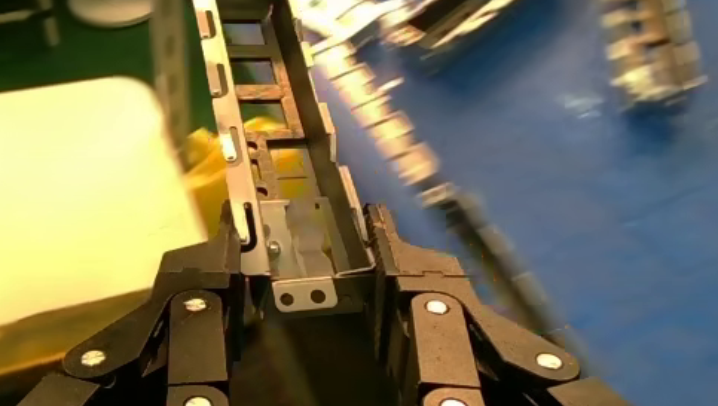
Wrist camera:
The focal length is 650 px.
Query: What is the depth value of the spot at pixel (x=30, y=366), in millimetres? Digits only.
Result: 470
Query: Find the distance between the spot at pixel (x=632, y=109) and the camera. Use millimetres. Digits only.
Result: 337
Query: Can you tell how far the spot at pixel (x=162, y=119) is from the camera, in millimetres? Digits only.
Result: 757
Query: I'm checking: the spot at pixel (x=436, y=210) further than 200 millimeters from the camera? Answer yes or no.
Result: Yes
Query: Please report the distance between the lens and the spot at pixel (x=586, y=192). Use millimetres. Digits only.
Result: 306
Query: Is it the spot at pixel (x=448, y=223) or the spot at pixel (x=512, y=118) that's closer to the camera?
Result: spot at pixel (x=448, y=223)
